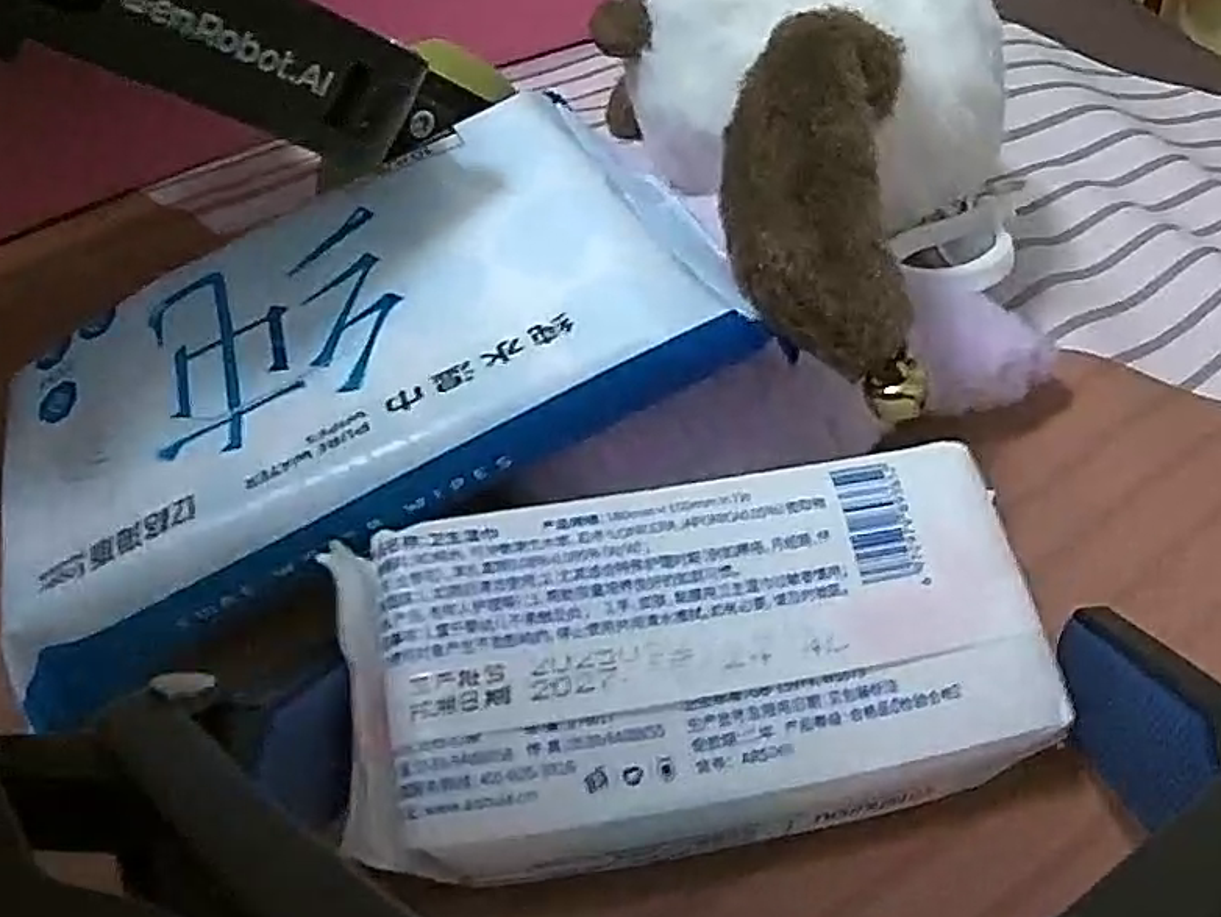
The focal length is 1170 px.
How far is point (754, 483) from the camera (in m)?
0.14
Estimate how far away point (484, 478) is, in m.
0.14
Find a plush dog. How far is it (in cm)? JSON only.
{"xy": [815, 77], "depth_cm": 16.1}
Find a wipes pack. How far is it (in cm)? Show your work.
Pixel: (706, 670)
Endpoints: (662, 488), (718, 848)
Span in pixels = √((718 − 662)² + (848 − 488)²) = 364 px
Real span ≈ 4.3 cm
Distance from the camera = focal length × real span / span in pixels = 1170 × 4.3 / 364 = 13.8 cm
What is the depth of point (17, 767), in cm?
7.5
